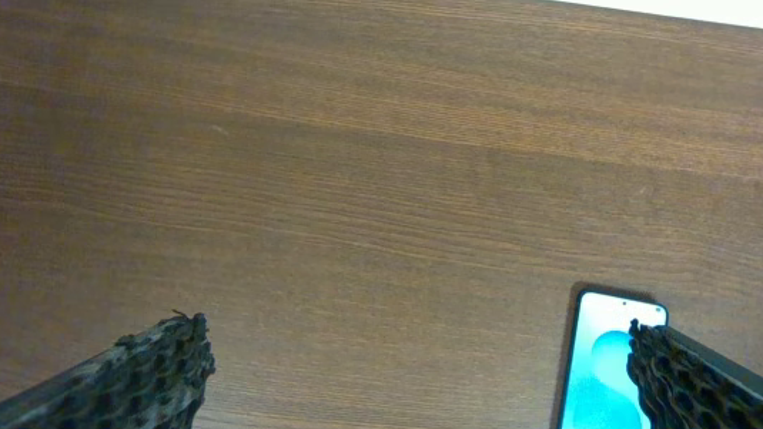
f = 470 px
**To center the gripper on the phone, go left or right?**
right

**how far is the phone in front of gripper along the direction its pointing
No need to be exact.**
186 millimetres

